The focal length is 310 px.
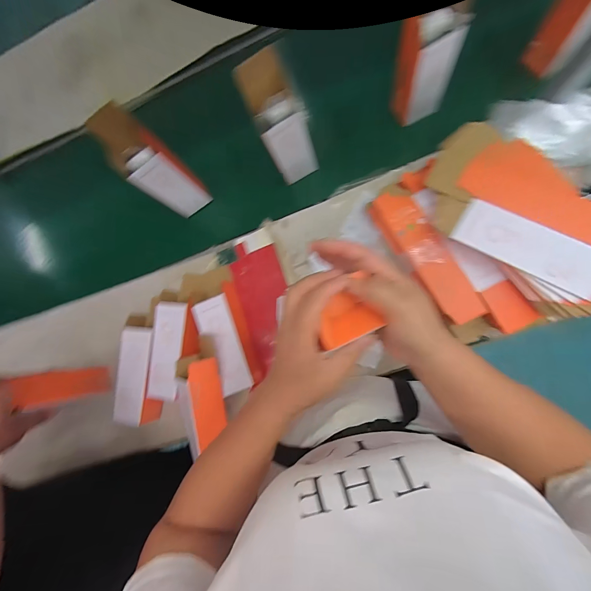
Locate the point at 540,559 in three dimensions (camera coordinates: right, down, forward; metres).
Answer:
(0.129, 0.139, 0.162)

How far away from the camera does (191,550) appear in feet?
0.861

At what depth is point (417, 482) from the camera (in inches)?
8.04

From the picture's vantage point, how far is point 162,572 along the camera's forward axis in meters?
0.247

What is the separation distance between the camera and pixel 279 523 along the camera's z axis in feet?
0.685

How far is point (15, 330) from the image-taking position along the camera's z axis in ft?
2.366

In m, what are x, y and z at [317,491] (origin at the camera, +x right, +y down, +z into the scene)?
(0.015, 0.138, 0.215)

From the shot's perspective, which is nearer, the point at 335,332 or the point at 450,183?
the point at 335,332

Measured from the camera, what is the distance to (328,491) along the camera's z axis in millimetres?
214

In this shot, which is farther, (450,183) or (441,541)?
(450,183)

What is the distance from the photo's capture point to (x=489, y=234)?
41.0 centimetres

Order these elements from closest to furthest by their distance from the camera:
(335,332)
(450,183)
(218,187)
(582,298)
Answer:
(335,332), (582,298), (450,183), (218,187)

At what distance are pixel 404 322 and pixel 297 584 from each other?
18.8 centimetres

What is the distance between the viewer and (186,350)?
57.7 centimetres

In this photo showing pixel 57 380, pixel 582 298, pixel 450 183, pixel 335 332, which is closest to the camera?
pixel 335 332

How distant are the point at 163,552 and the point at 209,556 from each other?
0.047 m

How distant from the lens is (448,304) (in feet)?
1.463

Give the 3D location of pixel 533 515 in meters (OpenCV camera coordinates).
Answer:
(0.144, 0.133, 0.186)

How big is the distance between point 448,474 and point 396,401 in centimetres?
18.2

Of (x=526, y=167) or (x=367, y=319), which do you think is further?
(x=526, y=167)

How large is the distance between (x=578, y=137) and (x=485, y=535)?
0.585 metres

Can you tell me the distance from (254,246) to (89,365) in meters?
0.453

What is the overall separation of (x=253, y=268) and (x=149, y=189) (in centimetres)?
23.2
